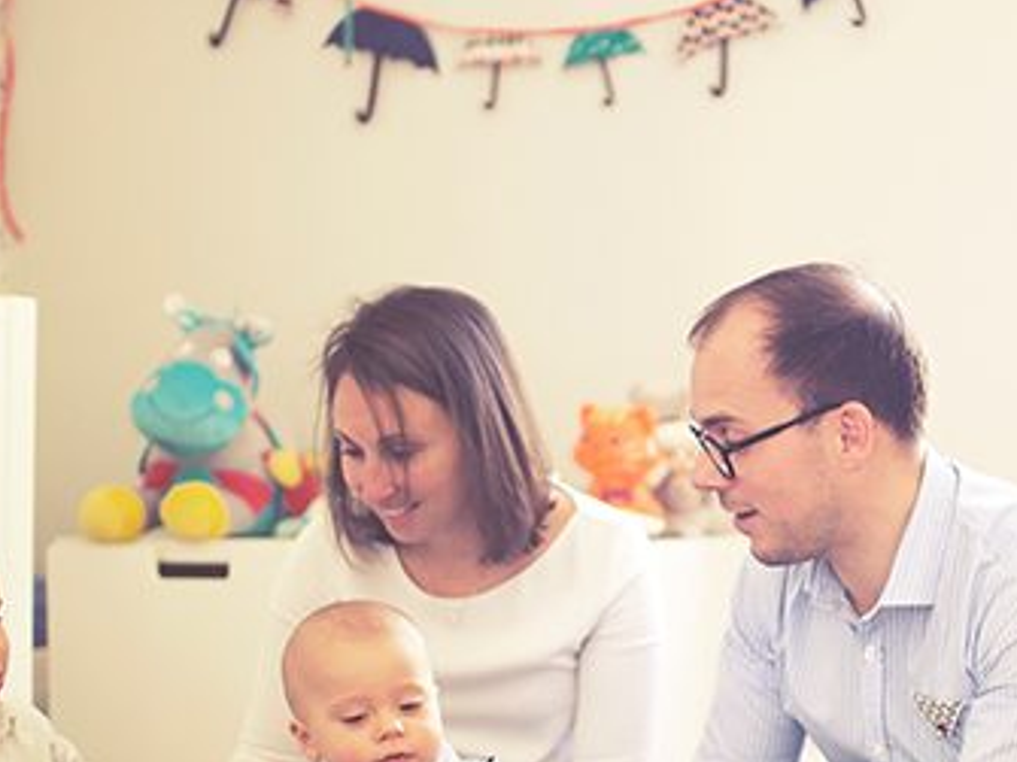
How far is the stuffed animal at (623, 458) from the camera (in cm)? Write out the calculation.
Edges: (632, 401), (632, 512)
Physical size ≈ 14.9 cm
Apparent size = 512 - 401 = 111 px
Focal length ≈ 2700 px
Depth = focal length × physical size / apparent size = 2700 × 14.9 / 111 = 362.4 cm
